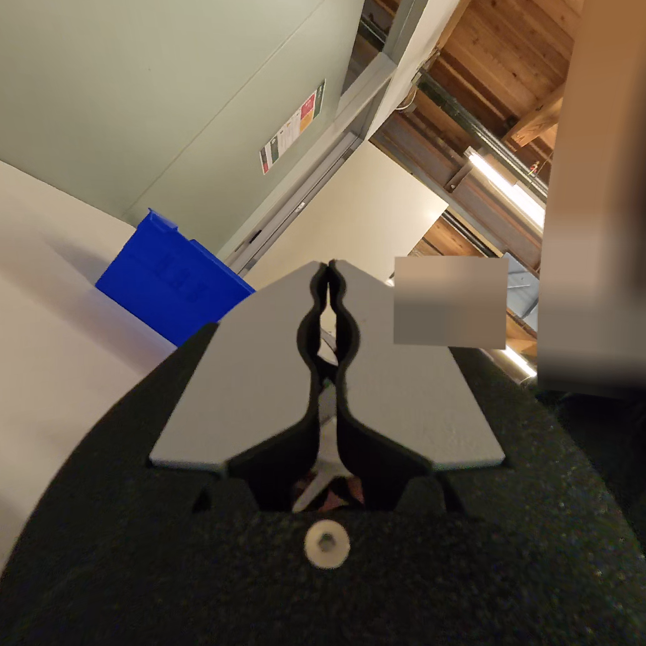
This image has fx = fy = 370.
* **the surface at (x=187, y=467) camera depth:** 6.6 cm
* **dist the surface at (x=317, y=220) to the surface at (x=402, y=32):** 140.8 cm
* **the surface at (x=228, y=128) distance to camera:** 110.8 cm
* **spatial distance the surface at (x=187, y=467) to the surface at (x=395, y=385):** 4.3 cm
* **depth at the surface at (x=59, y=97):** 57.8 cm
